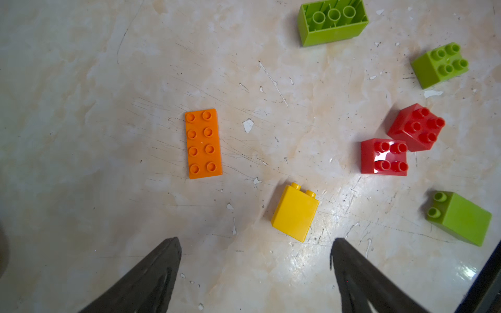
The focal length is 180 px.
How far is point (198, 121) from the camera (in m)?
0.176
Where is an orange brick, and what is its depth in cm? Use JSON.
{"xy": [204, 143], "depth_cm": 17.3}
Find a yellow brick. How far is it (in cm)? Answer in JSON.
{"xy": [295, 214], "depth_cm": 16.1}
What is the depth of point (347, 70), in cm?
19.4
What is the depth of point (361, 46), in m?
0.198
